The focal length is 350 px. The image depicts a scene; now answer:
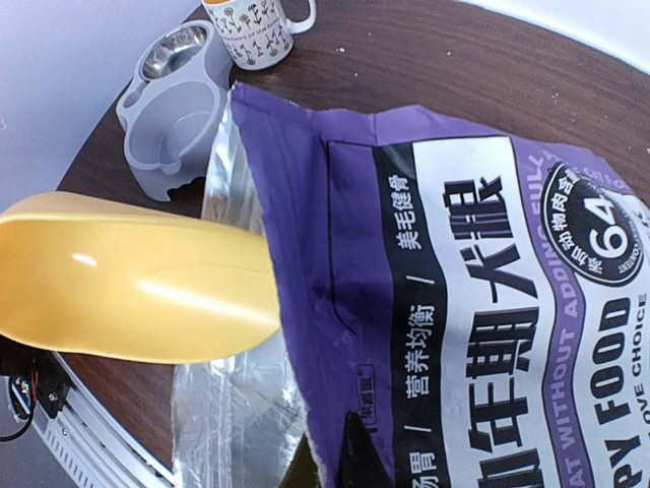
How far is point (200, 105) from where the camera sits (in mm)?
388

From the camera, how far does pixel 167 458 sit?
273mm

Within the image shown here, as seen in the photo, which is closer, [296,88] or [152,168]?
[152,168]

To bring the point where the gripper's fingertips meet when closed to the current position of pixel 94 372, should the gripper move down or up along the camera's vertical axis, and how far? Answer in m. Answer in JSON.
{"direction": "down", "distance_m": 0.099}

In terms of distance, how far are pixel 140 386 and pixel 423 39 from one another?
1.754ft

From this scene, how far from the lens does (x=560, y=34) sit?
35.7 cm

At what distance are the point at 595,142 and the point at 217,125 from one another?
1.374 ft

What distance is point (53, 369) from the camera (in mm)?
322

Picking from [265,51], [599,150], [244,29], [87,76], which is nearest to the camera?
[599,150]

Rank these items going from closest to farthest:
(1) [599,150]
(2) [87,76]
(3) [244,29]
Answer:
(1) [599,150] < (3) [244,29] < (2) [87,76]

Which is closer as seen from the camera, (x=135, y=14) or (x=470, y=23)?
(x=470, y=23)

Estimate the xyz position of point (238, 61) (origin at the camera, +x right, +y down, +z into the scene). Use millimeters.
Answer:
(-122, -240, 406)

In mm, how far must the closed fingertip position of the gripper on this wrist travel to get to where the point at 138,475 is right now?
335

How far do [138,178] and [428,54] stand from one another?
1.254 feet

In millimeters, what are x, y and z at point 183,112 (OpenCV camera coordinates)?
(-190, -167, 397)

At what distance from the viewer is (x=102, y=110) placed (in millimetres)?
505

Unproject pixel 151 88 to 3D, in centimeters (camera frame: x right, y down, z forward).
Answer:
(-23.6, -20.2, 38.4)

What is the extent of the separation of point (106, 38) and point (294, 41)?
357 millimetres

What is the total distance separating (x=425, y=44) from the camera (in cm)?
38.4

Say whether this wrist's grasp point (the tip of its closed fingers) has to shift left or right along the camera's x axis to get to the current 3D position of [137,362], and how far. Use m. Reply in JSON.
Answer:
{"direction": "left", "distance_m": 0.208}

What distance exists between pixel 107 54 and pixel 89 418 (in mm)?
582

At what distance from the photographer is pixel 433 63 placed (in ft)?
1.213

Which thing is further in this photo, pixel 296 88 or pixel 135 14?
pixel 135 14

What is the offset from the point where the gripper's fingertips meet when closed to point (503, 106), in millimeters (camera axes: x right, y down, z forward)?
(192, -205, 239)

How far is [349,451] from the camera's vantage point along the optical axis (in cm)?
6.9

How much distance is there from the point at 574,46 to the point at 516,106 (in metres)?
0.183

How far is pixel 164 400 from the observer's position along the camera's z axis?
0.968ft
